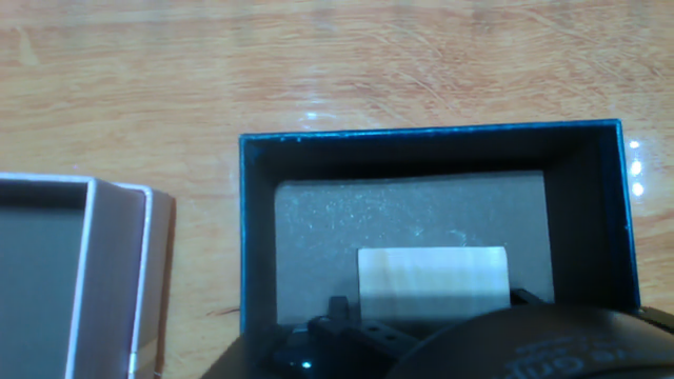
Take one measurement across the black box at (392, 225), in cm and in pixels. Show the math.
Real span: about 14.6 cm
Opposite edges: (241, 234), (629, 211)
Span in the image = sqrt((629 - 241)^2 + (234 - 211)^2) = 389 px
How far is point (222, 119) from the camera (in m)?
0.26
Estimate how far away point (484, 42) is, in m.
0.27
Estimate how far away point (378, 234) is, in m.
0.25
